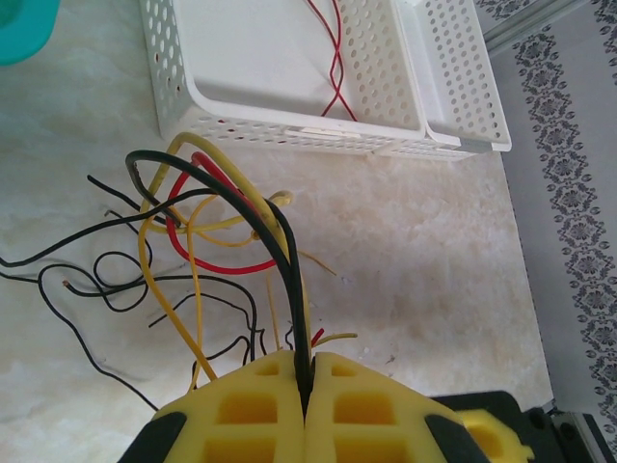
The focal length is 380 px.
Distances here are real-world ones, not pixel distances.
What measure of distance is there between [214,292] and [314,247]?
11.4 cm

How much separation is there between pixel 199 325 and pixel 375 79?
1.061 ft

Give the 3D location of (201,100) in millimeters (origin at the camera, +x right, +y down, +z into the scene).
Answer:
(-62, -82, 233)

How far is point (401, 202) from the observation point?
47.4 centimetres

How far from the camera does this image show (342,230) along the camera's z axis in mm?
400

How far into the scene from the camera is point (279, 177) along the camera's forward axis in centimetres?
36.3

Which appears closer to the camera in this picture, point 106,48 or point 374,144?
point 106,48

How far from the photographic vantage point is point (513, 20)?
2.396 ft

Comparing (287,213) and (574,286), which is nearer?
(287,213)

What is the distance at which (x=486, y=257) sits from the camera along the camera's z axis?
579mm

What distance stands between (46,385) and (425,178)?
0.47m

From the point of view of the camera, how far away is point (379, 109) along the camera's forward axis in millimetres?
423

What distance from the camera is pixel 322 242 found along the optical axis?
379 mm

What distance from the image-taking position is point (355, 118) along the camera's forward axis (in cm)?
44.1

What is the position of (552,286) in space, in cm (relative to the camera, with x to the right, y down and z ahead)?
(45.9, 9.6, 68.7)

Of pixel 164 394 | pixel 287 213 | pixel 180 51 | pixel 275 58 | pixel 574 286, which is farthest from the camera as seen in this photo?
pixel 574 286

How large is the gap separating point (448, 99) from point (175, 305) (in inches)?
19.92
